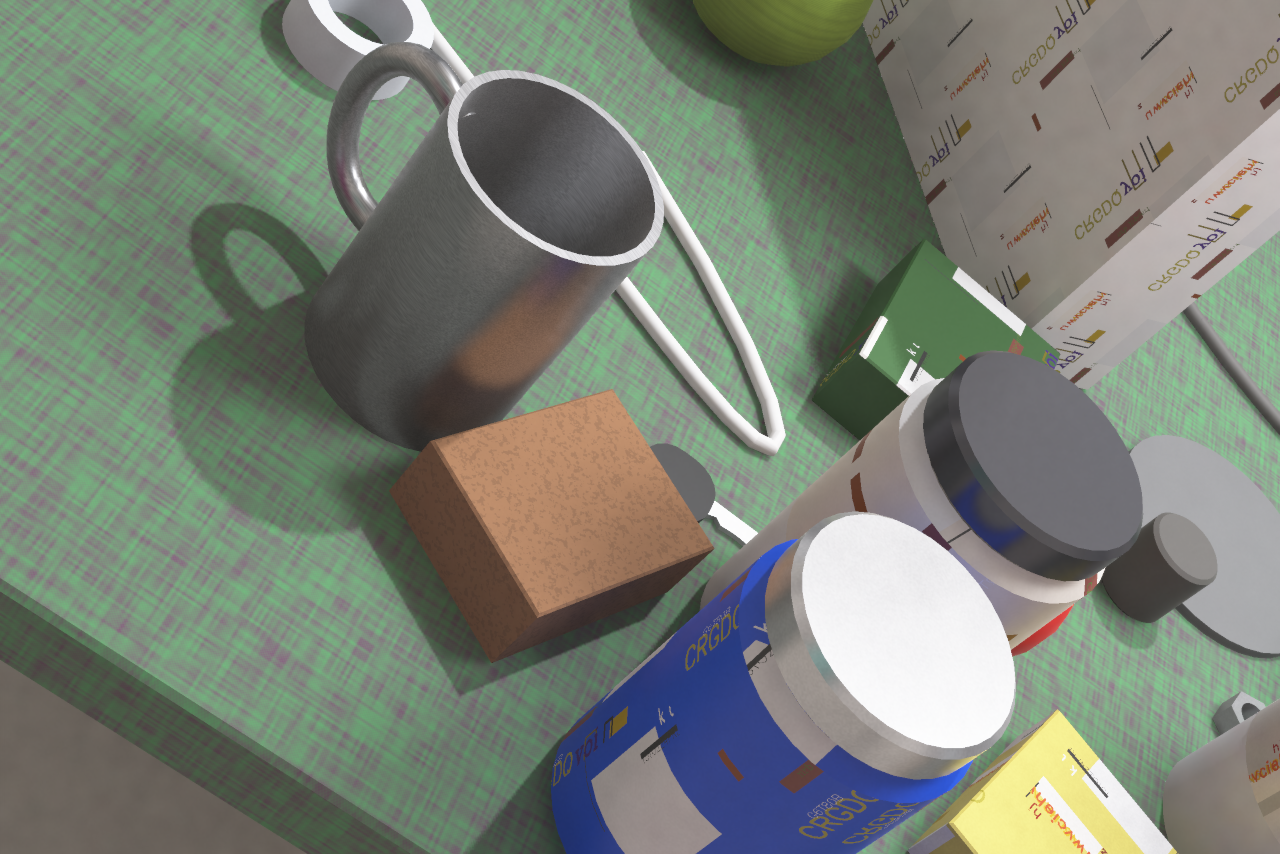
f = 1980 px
- The mug seen at x=457, y=266 or the surface at x=912, y=18, farther from camera?
- The surface at x=912, y=18.
- Depth reading at the cylinder seen at x=1161, y=568?
- About 72 centimetres.
- Could you estimate how far the box seen at x=549, y=521 is from the camera?
- About 56 centimetres.
- How far is the jar seen at x=796, y=705 from where the picture was taken?
- About 47 centimetres.
- What's the depth to the surface at x=304, y=770?
- About 51 centimetres.
- How far from the camera would you say the surface at x=873, y=573 is?
- About 49 centimetres.
